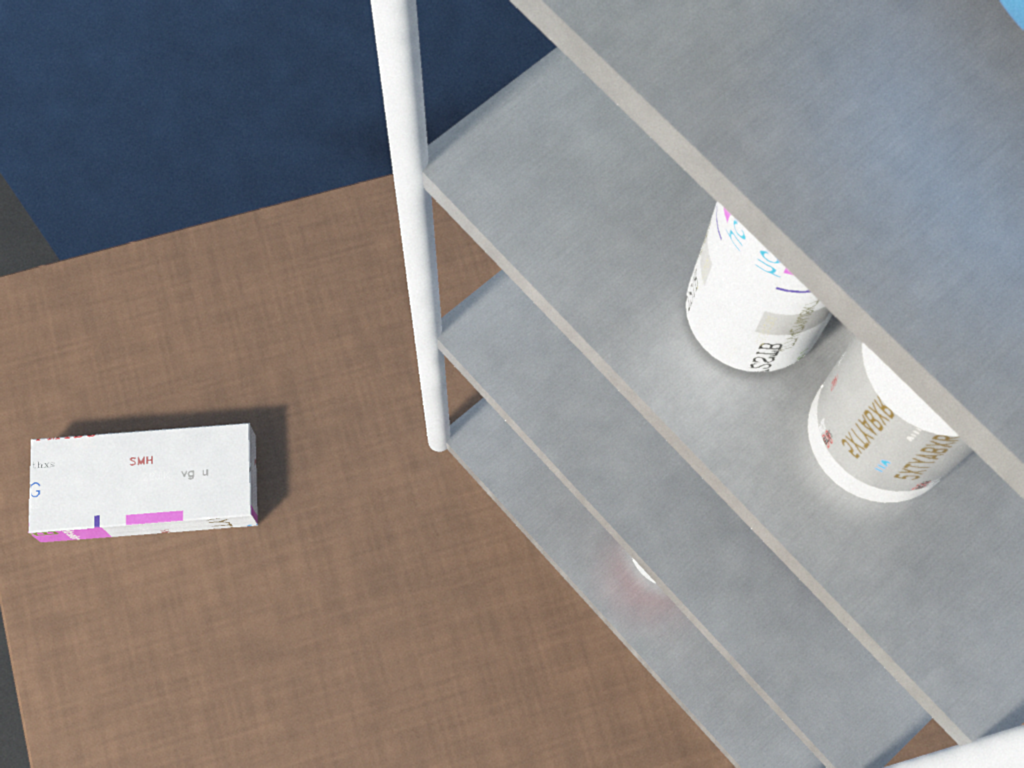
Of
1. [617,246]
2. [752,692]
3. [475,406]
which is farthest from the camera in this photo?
[475,406]

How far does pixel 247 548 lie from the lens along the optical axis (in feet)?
2.946

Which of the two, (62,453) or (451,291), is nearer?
(62,453)

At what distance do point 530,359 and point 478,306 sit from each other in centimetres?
4.0

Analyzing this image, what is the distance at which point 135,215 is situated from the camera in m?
1.462

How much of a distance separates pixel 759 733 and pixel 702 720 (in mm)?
35

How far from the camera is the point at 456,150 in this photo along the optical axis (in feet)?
1.867

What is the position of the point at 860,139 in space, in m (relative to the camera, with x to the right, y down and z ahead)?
(0.090, -0.063, 0.366)

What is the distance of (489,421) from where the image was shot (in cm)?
91.5

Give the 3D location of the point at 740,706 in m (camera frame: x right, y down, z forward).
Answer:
(0.138, 0.195, 0.856)

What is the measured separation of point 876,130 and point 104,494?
24.99 inches

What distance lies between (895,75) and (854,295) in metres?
0.065

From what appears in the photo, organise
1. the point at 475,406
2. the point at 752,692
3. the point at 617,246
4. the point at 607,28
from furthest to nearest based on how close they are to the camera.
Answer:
the point at 475,406, the point at 752,692, the point at 617,246, the point at 607,28

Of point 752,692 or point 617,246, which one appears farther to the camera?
point 752,692

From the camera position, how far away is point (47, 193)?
4.507 ft

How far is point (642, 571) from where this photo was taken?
87.8 cm

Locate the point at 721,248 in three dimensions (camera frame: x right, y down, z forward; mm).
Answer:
(70, -45, 471)

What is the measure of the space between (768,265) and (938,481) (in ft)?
0.399

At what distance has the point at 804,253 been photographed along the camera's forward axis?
0.355 meters

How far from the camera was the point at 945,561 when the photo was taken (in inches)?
20.30

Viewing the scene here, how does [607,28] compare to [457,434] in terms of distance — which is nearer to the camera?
[607,28]

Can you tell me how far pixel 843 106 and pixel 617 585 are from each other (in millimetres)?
548

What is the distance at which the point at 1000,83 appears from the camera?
14.67 inches
